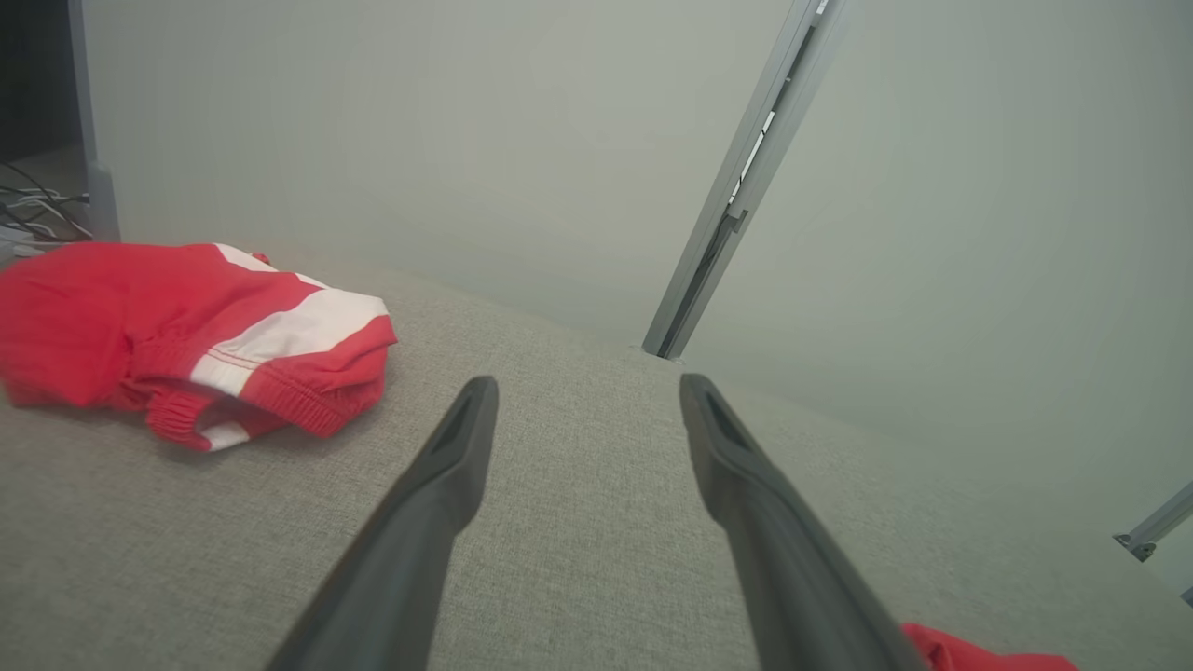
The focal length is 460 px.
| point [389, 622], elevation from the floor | 13.0 cm |
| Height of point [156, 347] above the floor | 4.3 cm |
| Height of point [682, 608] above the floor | 0.0 cm |
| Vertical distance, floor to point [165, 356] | 4.3 cm |
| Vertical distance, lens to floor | 19.4 cm |
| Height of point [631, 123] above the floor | 15.8 cm |
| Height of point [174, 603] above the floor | 0.0 cm |
